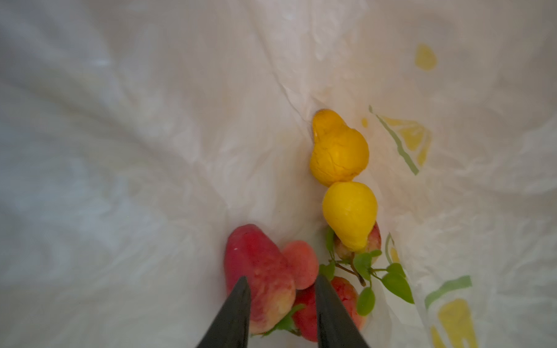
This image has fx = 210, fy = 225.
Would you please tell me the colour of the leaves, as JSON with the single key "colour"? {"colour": "green"}
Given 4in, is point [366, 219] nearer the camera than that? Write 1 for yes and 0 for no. 0
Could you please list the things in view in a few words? Yellow pear-like fruits, reddish fruits, green leaves, pale printed sheet, dark gripper fingers.
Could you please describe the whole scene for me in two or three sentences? A cluster of what look like toy fruits lies on a pale, wrinkled surface with yellow and green printed shapes on its right side. Two yellow pear-like fruits sit above several reddish ones, with some leaves among them. The dark tips of a gripper reach in from the bottom edge, and the picture is dim and a little blurry.
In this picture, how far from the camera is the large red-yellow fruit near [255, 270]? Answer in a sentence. The depth is 5.7in.
